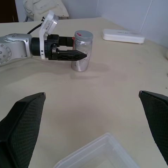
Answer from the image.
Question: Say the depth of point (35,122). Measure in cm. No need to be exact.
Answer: 8 cm.

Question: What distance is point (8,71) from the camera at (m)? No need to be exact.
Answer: Around 0.39 m.

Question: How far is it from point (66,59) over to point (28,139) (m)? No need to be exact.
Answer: About 0.30 m apart.

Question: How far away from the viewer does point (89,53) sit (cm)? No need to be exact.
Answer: I'd say 40 cm.

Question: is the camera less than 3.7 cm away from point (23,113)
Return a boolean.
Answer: false

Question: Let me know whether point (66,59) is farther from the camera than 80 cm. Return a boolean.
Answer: false

